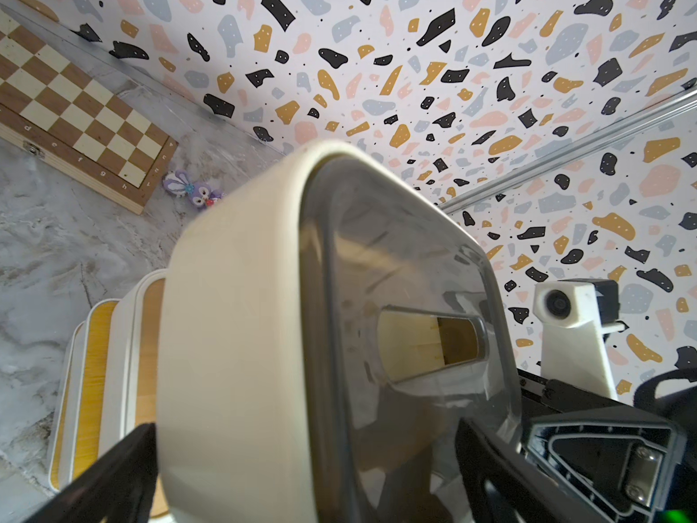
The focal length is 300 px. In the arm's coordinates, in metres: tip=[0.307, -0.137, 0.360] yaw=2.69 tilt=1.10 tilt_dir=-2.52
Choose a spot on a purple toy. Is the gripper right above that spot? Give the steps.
Purple toy: pixel (178, 185)
Where the gripper would land: (94, 420)
Error right in the image ≈ 0.025 m
Error up in the image ≈ 0.291 m
Image right, in the arm's axes = (cos(yaw), sin(yaw)) = (cos(2.69), sin(2.69)) = (-0.900, 0.436)
Image up, in the arm's axes = (-sin(yaw), cos(yaw)) = (-0.436, -0.900)
Move = error right × image right + error up × image up = 0.025 × (-0.900, 0.436) + 0.291 × (-0.436, -0.900) = (-0.149, -0.251) m
Target = tip + move = (0.307, -0.137) + (-0.149, -0.251) = (0.158, -0.388) m
Length of the move = √((-0.149)² + (-0.251)²) = 0.292 m
Lined up (within 0.02 m)? 0.292 ≥ 0.02, so no
